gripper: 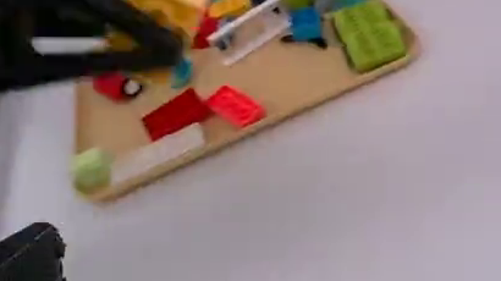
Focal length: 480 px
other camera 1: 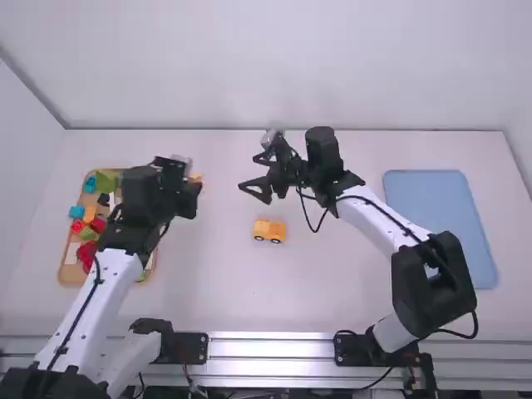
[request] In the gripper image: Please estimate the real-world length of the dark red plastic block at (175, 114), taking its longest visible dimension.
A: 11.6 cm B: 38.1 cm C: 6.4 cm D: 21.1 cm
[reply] C
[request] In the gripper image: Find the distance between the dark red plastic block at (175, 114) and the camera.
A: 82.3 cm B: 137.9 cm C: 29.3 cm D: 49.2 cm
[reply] D
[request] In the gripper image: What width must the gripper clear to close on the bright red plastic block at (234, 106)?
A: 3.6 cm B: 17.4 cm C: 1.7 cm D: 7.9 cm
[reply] A
